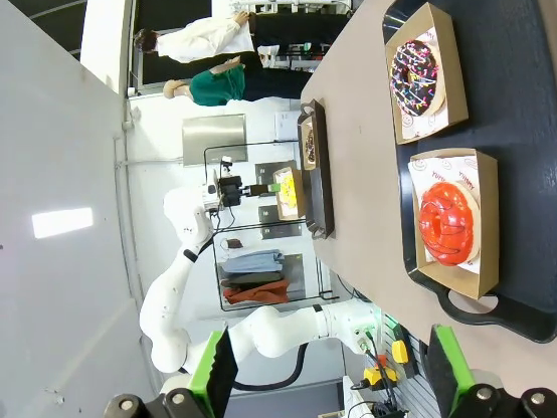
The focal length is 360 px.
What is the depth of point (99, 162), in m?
3.285
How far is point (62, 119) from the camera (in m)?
2.442
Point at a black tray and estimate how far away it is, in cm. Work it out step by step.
Position in the image: (316, 180)
Endpoints: (309, 103), (321, 238)
Size in the image = √((321 - 309)² + (238 - 103)²) = 136 px
Actual size ≈ 39.5 cm
Depth = focal length × actual size / size in the image = 360 × 39.5 / 136 = 104.6 cm
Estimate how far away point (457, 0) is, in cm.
32.3
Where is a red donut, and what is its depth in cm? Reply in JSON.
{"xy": [449, 213], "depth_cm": 34.9}
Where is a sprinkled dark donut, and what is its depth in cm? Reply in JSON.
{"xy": [414, 69], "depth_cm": 37.3}
